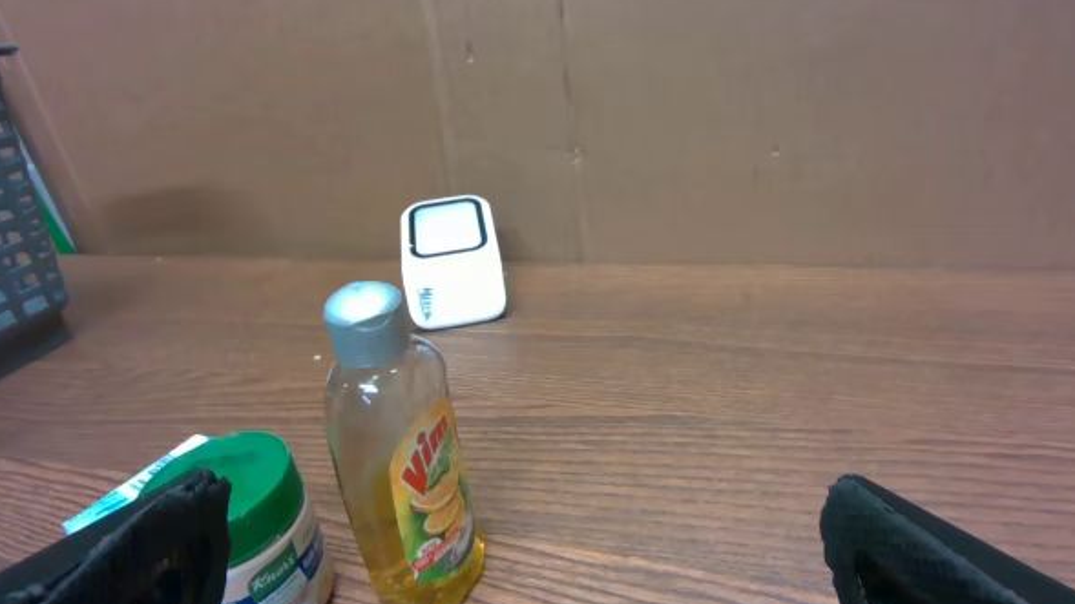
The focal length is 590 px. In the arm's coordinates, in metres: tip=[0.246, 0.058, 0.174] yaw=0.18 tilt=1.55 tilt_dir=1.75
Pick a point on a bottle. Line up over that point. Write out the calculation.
Bottle: pixel (393, 442)
Going straight down, the gripper lands: below the image
Error right in the image ≈ -0.068 m
Error up in the image ≈ 0.117 m
Image right, in the arm's axes = (cos(yaw), sin(yaw)) = (cos(0.18), sin(0.18)) = (0.984, 0.179)
Image up, in the arm's axes = (-sin(yaw), cos(yaw)) = (-0.179, 0.984)
Move = error right × image right + error up × image up = -0.068 × (0.984, 0.179) + 0.117 × (-0.179, 0.984) = (-0.088, 0.103) m
New position = tip + move = (0.246, 0.058) + (-0.088, 0.103) = (0.158, 0.161) m
Length of the move = √((-0.088)² + 0.103²) = 0.135 m
Lined up to begin with (within 0.02 m)? 0.135 ≥ 0.02, so no
